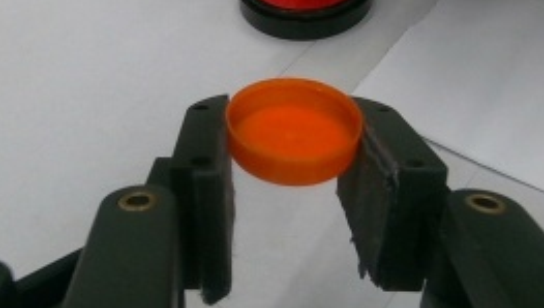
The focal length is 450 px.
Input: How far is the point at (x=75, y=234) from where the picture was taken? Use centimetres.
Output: About 16.0 cm
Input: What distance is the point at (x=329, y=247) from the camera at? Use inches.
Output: About 6.0 in
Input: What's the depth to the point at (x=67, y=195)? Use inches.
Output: About 6.7 in
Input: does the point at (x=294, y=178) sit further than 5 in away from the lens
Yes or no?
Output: No
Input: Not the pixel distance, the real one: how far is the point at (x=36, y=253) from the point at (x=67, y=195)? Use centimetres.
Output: About 2.5 cm
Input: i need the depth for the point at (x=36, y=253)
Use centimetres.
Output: About 15.6 cm
